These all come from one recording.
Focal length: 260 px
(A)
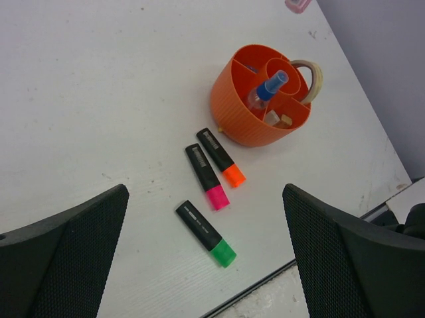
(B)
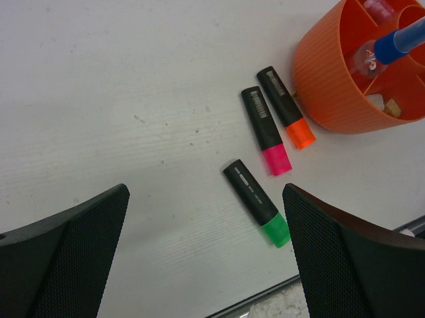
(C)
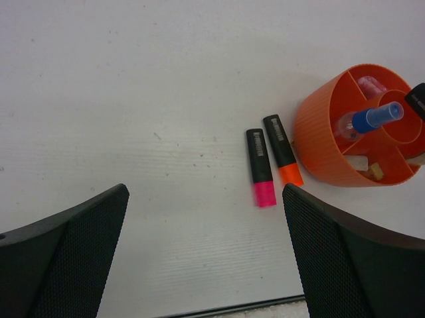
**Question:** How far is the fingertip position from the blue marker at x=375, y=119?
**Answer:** 7.5in

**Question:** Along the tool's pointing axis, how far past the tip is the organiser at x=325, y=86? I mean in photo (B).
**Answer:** 5.9in

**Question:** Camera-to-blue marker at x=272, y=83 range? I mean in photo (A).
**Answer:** 12.4in

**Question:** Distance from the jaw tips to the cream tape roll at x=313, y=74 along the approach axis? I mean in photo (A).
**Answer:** 10.8in

